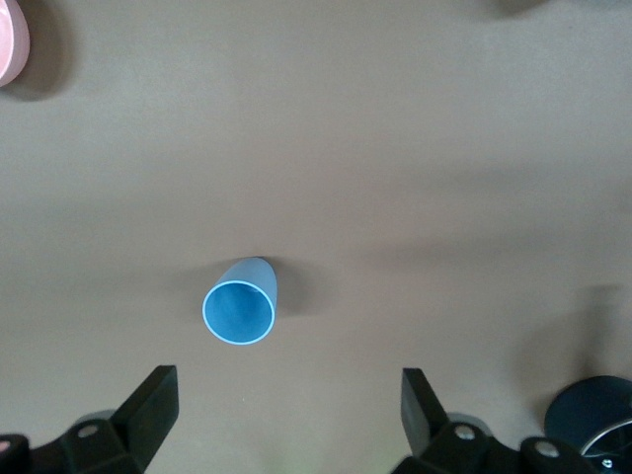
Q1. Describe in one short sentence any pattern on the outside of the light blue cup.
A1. The outside is a plain, solid colour with no visible pattern.

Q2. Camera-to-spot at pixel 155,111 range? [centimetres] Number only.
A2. 45.1

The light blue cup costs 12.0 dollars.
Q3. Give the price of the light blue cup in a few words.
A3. 12.0 dollars

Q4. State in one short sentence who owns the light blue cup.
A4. I can't tell from the photo who owns the cup.

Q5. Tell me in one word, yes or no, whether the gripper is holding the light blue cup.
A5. No

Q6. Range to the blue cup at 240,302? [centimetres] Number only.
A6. 49.3

